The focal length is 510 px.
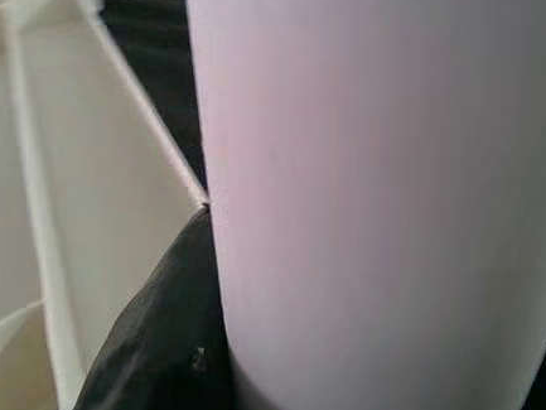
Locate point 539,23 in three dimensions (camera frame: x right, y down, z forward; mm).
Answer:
(24, -16, 43)

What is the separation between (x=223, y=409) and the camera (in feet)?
0.206

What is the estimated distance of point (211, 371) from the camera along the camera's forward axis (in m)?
0.060

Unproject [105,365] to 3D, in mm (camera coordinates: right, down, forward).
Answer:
(-18, 18, 60)

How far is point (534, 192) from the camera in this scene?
0.172ft

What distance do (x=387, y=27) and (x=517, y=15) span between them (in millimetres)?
12

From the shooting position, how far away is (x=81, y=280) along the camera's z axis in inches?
5.62

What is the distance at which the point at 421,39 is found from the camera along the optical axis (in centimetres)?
4.5

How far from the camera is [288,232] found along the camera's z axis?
5.3 cm

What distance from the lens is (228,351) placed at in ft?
0.208

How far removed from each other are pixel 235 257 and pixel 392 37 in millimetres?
28

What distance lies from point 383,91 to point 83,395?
4.6cm

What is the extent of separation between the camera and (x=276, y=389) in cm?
5.9

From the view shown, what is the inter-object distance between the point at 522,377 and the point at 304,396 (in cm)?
2.4

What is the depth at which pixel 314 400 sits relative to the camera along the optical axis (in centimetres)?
5.8

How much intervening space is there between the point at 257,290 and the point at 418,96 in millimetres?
26

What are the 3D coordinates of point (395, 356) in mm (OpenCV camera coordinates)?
(13, 16, 54)
